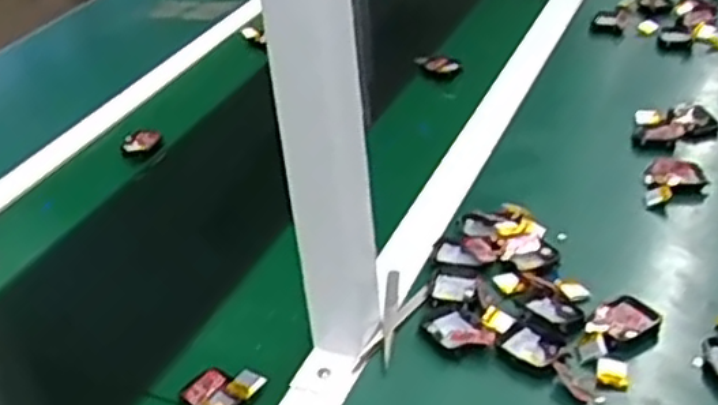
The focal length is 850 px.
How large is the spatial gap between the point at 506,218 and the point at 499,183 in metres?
0.041

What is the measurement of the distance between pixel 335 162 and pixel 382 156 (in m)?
0.523

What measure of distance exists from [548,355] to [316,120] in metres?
0.224

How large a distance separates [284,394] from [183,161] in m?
0.434

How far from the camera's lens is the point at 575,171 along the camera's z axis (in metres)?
0.764

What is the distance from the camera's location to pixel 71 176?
845 millimetres

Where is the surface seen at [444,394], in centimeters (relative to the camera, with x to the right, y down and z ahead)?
(5.6, 12.7, 56.9)

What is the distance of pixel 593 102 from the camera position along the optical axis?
90.2 cm

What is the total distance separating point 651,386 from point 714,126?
319 millimetres

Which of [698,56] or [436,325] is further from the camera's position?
[698,56]

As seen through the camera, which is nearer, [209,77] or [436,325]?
[436,325]

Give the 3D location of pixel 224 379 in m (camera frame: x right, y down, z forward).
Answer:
(-0.095, 0.124, 0.592)

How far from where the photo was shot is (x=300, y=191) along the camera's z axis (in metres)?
0.545

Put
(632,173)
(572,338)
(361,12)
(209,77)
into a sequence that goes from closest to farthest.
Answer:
(572,338) → (632,173) → (209,77) → (361,12)

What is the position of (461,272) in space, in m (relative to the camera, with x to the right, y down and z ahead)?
(0.078, 0.054, 0.664)

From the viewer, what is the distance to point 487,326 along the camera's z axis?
0.615m

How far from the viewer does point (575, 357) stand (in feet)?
1.914

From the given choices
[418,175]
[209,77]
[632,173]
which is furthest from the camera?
[418,175]

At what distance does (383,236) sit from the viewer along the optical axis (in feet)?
3.627

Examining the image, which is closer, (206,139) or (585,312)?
(585,312)

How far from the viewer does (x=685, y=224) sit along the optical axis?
699 mm

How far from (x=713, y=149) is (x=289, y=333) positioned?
1.337 ft

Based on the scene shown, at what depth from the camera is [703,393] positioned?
557 millimetres
